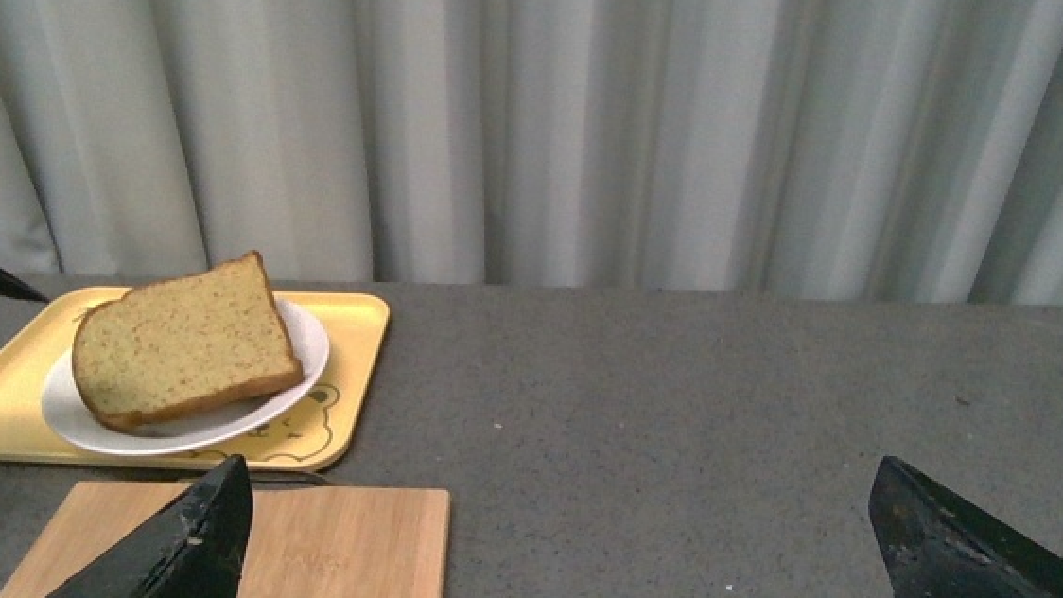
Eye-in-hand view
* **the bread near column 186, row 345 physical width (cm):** 14.4
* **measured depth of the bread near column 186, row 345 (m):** 0.532
